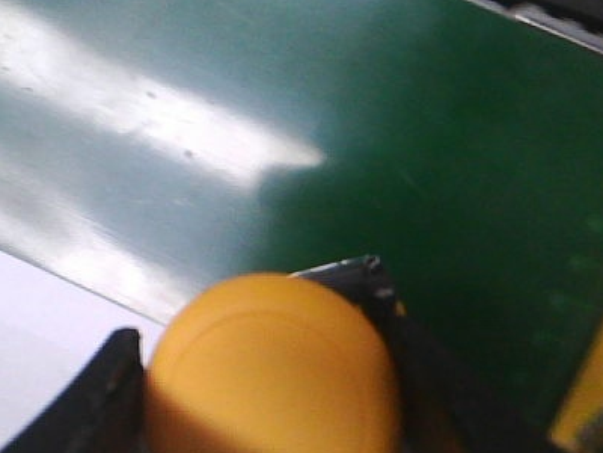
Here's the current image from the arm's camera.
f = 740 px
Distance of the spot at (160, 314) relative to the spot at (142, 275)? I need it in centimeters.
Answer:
1.5 cm
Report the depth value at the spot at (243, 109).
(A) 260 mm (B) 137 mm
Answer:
A
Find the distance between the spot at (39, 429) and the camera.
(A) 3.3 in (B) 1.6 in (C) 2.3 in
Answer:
A
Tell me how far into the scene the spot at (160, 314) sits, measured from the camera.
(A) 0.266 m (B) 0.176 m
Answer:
A
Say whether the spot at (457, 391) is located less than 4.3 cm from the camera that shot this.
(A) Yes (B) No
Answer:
B
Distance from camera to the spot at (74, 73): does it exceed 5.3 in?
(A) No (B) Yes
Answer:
B
